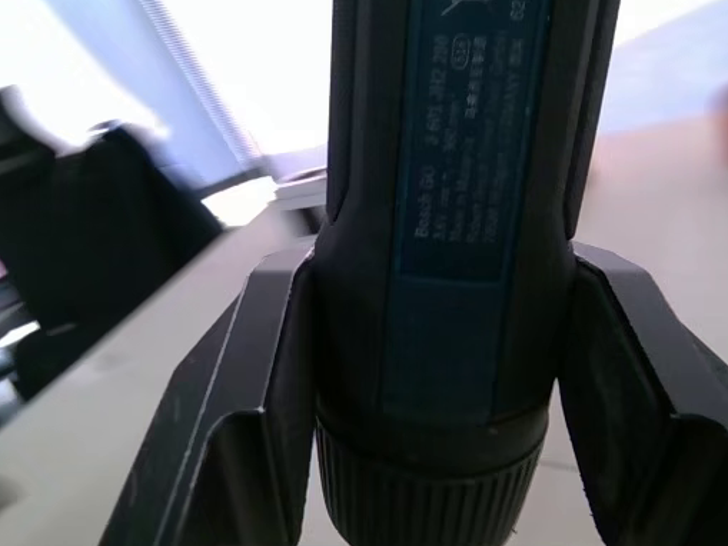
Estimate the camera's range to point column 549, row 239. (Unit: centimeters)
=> 7.0 cm, roughly.
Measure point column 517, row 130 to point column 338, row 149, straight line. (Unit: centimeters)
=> Around 2.2 cm.
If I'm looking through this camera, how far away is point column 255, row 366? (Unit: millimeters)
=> Somewhere near 64 mm.
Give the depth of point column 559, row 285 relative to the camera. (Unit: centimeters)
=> 7.4 cm or so.
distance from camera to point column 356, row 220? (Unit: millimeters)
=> 72 mm.
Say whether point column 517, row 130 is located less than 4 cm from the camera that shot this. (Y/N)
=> N.
